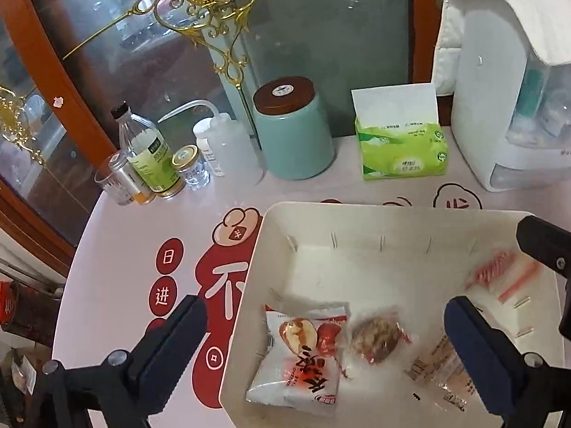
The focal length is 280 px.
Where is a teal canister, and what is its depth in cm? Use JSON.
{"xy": [290, 113], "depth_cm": 33.8}
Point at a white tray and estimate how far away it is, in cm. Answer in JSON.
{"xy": [371, 258], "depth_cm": 33.7}
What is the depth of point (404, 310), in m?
0.30
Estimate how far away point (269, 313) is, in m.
0.27
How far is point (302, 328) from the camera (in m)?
0.26
